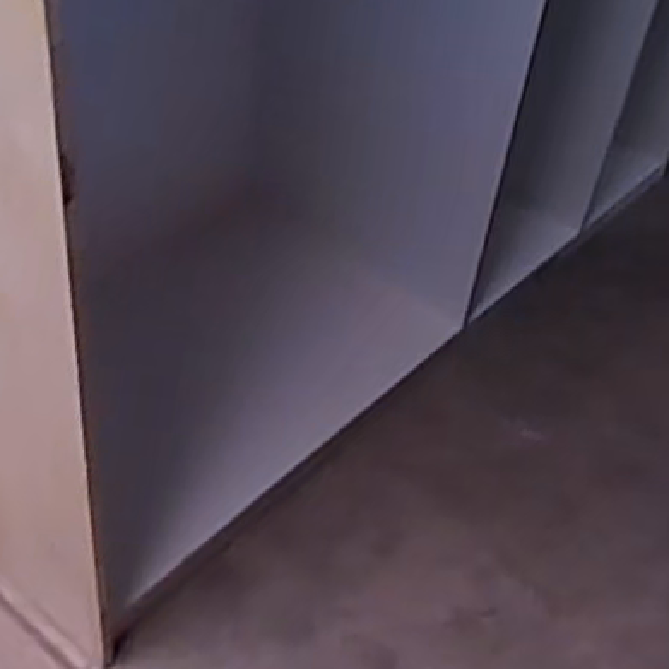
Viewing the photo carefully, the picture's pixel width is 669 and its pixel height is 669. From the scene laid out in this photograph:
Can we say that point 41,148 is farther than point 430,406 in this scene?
No

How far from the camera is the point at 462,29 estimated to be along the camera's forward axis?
1648 mm

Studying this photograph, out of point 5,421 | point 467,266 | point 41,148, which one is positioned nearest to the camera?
point 41,148

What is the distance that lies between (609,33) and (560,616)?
1061 mm

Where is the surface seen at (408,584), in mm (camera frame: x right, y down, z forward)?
(117, 394, 1656)

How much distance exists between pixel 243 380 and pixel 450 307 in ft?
1.360

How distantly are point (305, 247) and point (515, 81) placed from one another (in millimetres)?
437

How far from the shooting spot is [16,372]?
1236 mm

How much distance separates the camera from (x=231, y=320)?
169.1 centimetres

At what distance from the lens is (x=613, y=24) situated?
1.915m

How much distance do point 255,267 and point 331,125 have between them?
26.3 centimetres

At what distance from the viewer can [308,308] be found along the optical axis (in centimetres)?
174.4

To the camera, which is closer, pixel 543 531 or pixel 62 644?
pixel 62 644

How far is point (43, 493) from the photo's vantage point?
1.296 m

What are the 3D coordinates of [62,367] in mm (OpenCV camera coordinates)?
(-282, 33, 1099)

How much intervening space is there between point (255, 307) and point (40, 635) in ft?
1.956

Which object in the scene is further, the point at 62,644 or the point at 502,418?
the point at 502,418

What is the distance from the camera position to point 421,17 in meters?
1.648

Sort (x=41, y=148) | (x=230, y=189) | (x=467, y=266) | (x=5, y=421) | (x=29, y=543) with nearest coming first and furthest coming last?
(x=41, y=148)
(x=5, y=421)
(x=29, y=543)
(x=230, y=189)
(x=467, y=266)

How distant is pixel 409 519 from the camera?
5.636 feet

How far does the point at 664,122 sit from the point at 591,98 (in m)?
0.385

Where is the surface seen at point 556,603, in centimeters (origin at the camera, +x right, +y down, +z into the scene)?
(36.3, 43.7, 170.0)

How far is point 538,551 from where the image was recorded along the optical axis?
1.758m
